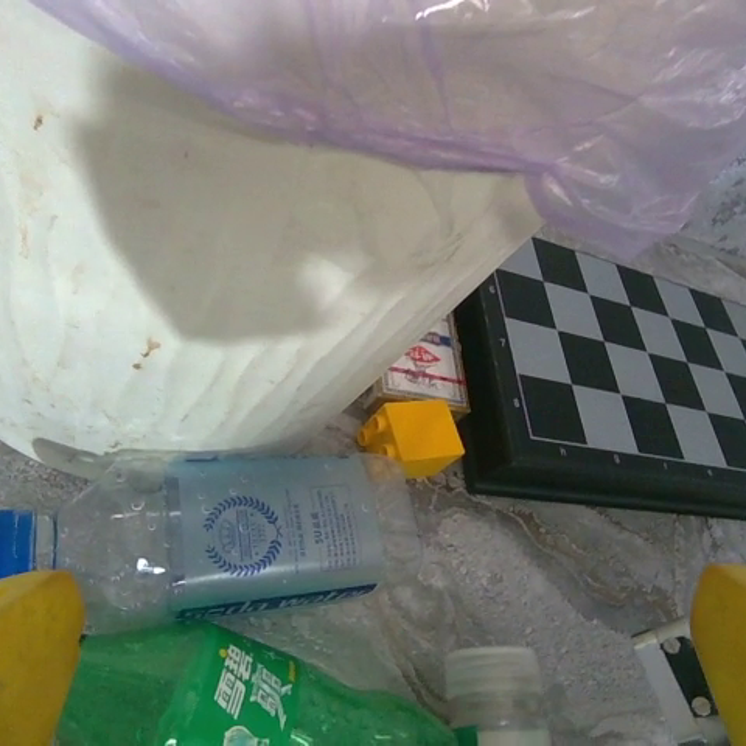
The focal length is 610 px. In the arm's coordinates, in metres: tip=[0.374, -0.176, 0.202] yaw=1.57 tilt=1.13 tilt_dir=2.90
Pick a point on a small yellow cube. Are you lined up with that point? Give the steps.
Small yellow cube: at (411, 437)
Spot straight below the gripper: (201, 703)
Offset right in the image ≈ 0.088 m
Offset up in the image ≈ 0.127 m
Image right, in the arm's axes = (cos(yaw), sin(yaw)) = (cos(1.57), sin(1.57)) = (0.001, 1.000)
Image up, in the arm's axes = (-sin(yaw), cos(yaw)) = (-1.000, 0.001)
Move = offset right × image right + offset up × image up = 0.088 × (0.001, 1.000) + 0.127 × (-1.000, 0.001) = (-0.127, 0.088) m
Target = tip + move = (0.374, -0.176) + (-0.127, 0.088) = (0.247, -0.088) m
Distance to move = √((-0.127)² + 0.088²) = 0.155 m
Lined up (within 0.02 m)? 0.155 ≥ 0.02, so no
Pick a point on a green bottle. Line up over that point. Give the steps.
Green bottle: at (260, 700)
Spot straight below the gripper: (201, 703)
Offset right in the image ≈ 0.018 m
Offset up in the image ≈ 0.003 m
Image right, in the arm's axes = (cos(yaw), sin(yaw)) = (cos(1.57), sin(1.57)) = (0.001, 1.000)
Image up, in the arm's axes = (-sin(yaw), cos(yaw)) = (-1.000, 0.001)
Move = offset right × image right + offset up × image up = 0.018 × (0.001, 1.000) + 0.003 × (-1.000, 0.001) = (-0.003, 0.018) m
Target = tip + move = (0.374, -0.176) + (-0.003, 0.018) = (0.371, -0.158) m
Distance to move = √((-0.003)² + 0.018²) = 0.018 m
Lined up before moving (within 0.02 m)? 0.018 < 0.02, so yes
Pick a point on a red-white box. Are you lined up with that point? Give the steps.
Red-white box: at (426, 361)
Spot straight below the gripper: (201, 703)
Offset right in the image ≈ 0.105 m
Offset up in the image ≈ 0.187 m
Image right, in the arm's axes = (cos(yaw), sin(yaw)) = (cos(1.57), sin(1.57)) = (0.001, 1.000)
Image up, in the arm's axes = (-sin(yaw), cos(yaw)) = (-1.000, 0.001)
Move = offset right × image right + offset up × image up = 0.105 × (0.001, 1.000) + 0.187 × (-1.000, 0.001) = (-0.187, 0.105) m
Target = tip + move = (0.374, -0.176) + (-0.187, 0.105) = (0.187, -0.071) m
Distance to move = √((-0.187)² + 0.105²) = 0.214 m
Lined up (within 0.02 m)? 0.214 ≥ 0.02, so no
